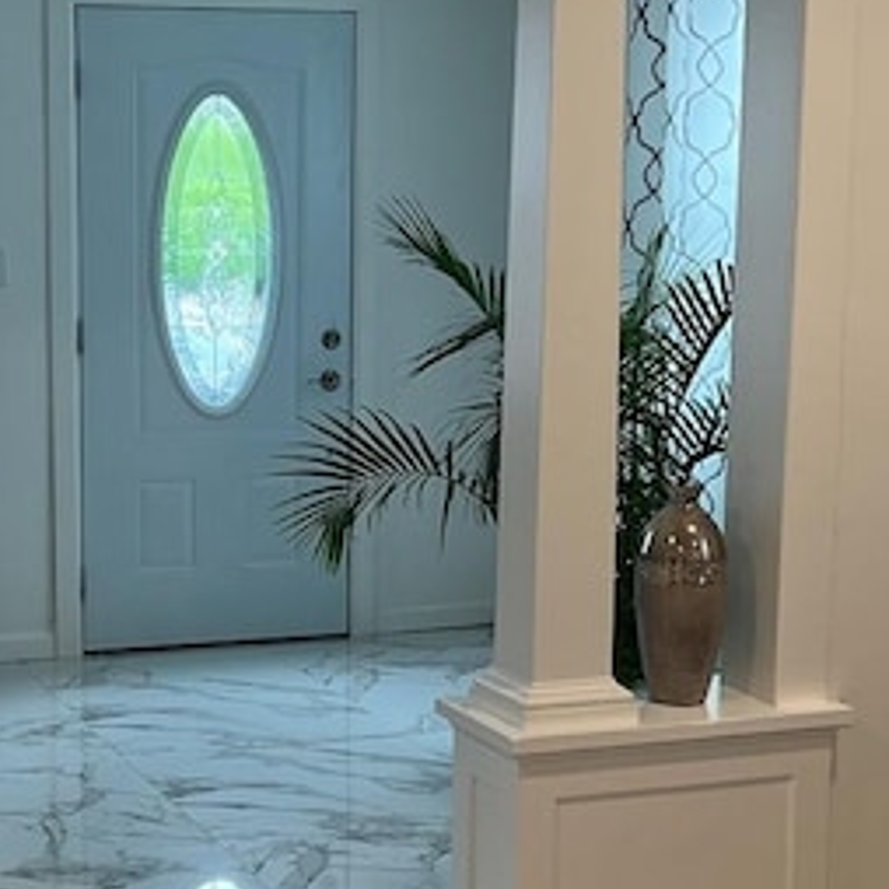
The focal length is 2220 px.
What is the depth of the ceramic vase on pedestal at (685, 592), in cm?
383.0
